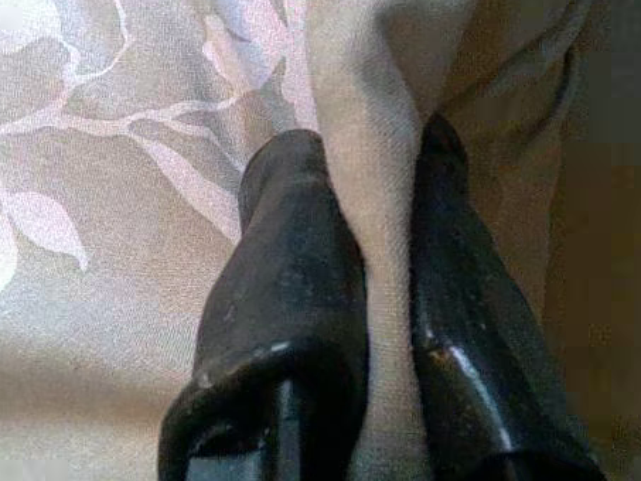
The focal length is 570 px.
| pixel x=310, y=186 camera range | 6.5 centimetres |
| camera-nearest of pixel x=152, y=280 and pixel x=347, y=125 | Pixel x=347, y=125 |
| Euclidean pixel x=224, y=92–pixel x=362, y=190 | 5.2 centimetres |
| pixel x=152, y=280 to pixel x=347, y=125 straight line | 4.8 centimetres |
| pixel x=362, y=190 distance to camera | 6.2 centimetres |
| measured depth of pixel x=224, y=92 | 10.3 centimetres |
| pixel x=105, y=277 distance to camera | 9.6 centimetres |
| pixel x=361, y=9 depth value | 6.8 centimetres |
